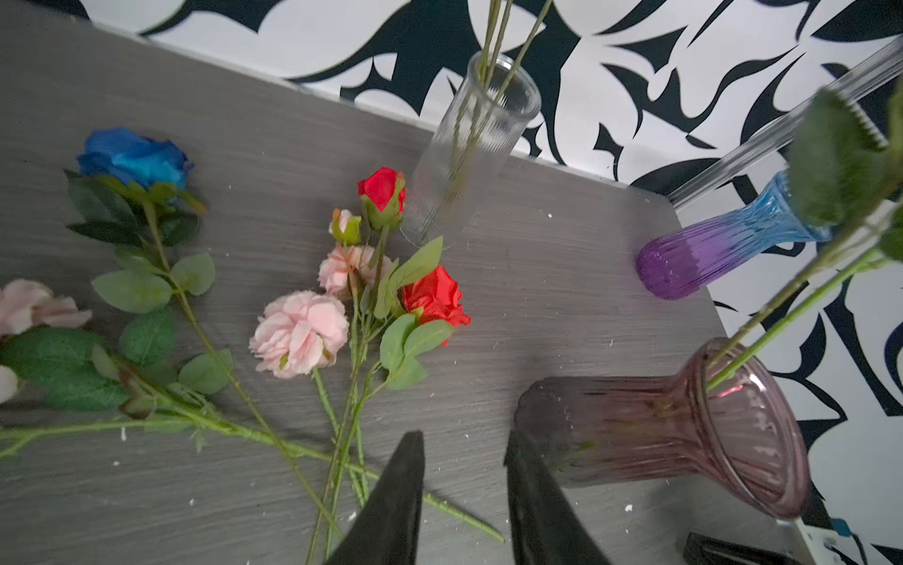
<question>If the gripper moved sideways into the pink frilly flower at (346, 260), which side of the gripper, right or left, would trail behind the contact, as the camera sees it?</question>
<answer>Right.</answer>
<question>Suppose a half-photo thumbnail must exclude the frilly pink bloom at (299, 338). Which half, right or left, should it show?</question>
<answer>Right.</answer>
